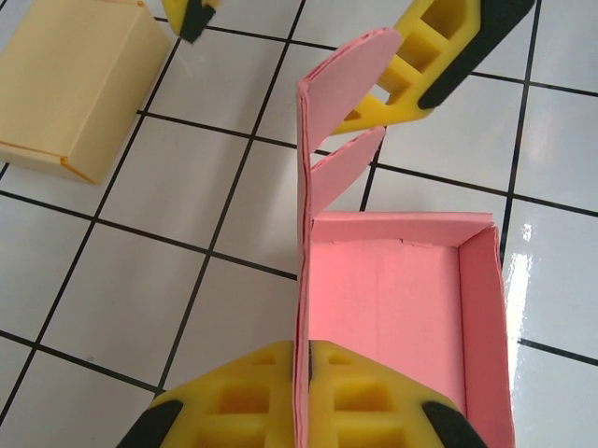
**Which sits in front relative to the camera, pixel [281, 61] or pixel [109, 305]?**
pixel [109, 305]

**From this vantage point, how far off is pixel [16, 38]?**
29.9 cm

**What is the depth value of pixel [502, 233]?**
25.6 cm

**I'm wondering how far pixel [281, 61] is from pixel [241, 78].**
3.8 cm

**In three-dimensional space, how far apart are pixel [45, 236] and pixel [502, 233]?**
34.5 cm

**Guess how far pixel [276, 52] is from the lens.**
32.3 cm

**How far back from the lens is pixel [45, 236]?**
29.0 cm

